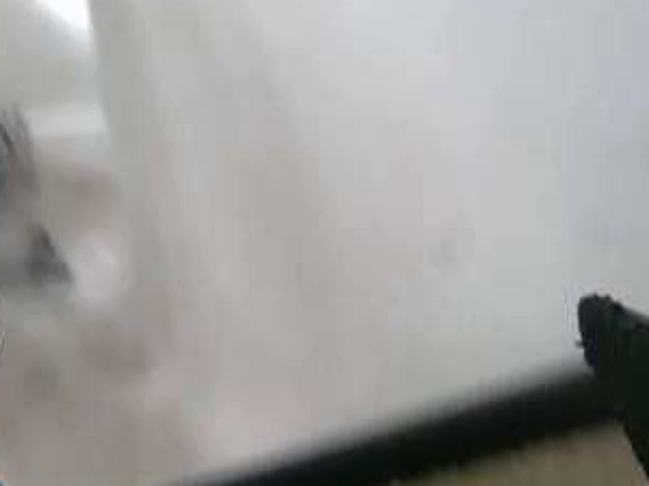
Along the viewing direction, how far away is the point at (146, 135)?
0.451 m
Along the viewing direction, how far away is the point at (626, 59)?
0.504 m
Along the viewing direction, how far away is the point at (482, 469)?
0.575 m
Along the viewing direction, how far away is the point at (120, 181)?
0.382 m
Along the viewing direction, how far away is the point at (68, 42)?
0.364 m
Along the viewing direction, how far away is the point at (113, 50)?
0.430 m
